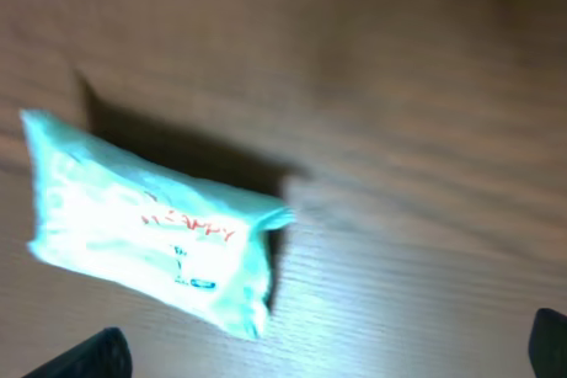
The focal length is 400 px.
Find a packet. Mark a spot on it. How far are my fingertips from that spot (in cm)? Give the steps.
Where the fingertips would meet: pixel (317, 355), depth: about 9.5 cm
Packet: pixel (150, 235), depth: about 17.0 cm
Forward = object depth - fingertip depth = 17.0 - 9.5 = 7.5 cm
Right of the fingertips: about -7.2 cm
Down from the fingertips: about -2.3 cm
Total distance = sqrt(forward^2 + right^2 + down^2) = sqrt(7.5^2 + (-7.2)^2 + (-2.3)^2) = 10.6 cm
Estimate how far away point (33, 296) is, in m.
0.223
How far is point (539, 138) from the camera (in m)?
0.166
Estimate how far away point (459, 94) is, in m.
0.165
